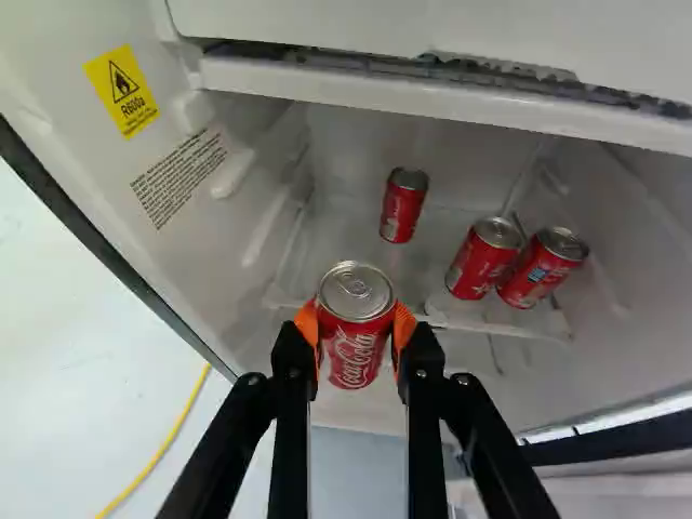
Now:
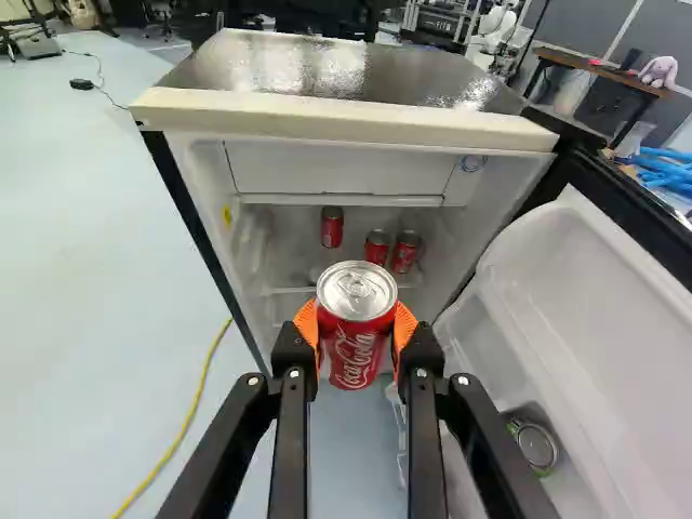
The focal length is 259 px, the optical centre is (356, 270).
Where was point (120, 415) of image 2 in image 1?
[91, 417]
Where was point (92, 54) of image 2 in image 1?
hidden
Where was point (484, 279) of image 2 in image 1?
out of view
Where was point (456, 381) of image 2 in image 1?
on the gripper
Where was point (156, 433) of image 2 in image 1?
[123, 453]
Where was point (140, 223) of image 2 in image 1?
hidden
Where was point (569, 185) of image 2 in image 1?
out of view
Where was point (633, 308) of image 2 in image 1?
out of view
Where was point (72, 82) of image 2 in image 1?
hidden
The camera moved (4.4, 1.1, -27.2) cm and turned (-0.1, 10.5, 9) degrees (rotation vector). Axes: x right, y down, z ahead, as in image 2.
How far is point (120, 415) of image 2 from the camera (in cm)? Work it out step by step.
In image 1: (91, 417)
Lens distortion: too large to triangulate
Estimated depth: about 72.6 cm
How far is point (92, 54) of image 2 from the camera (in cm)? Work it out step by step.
In image 1: hidden, so can't triangulate
Estimated depth: about 269.3 cm
